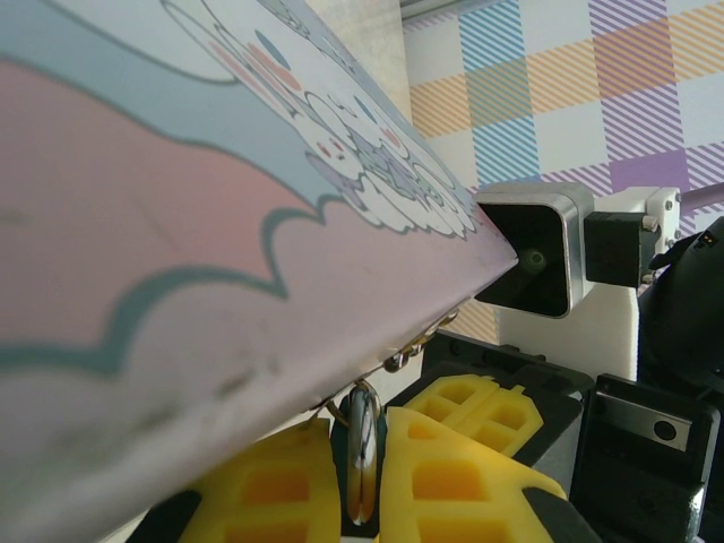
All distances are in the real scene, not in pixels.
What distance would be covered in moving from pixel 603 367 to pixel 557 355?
1.6cm

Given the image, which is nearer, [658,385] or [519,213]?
[519,213]

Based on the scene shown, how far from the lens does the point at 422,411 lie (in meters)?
0.143

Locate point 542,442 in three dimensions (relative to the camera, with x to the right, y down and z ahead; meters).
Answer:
(0.051, 0.047, 0.121)

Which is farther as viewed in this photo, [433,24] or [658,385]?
[433,24]

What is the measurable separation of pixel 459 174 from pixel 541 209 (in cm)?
56.3

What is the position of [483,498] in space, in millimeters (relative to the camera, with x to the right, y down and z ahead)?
(18, 33, 64)

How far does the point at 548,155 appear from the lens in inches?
24.95

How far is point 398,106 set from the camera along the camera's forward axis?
0.570 m

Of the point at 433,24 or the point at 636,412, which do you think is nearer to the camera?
the point at 636,412

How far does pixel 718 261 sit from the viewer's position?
0.590 ft

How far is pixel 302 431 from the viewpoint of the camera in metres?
0.080

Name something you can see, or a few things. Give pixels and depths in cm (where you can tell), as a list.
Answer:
- padlock (362, 436): 7.4 cm
- tin (170, 226)

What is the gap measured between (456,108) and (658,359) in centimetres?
56.9

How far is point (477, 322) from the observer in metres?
0.667

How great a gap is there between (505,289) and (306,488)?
11.7 centimetres

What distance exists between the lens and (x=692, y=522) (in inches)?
5.16

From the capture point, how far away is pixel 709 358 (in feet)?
0.593
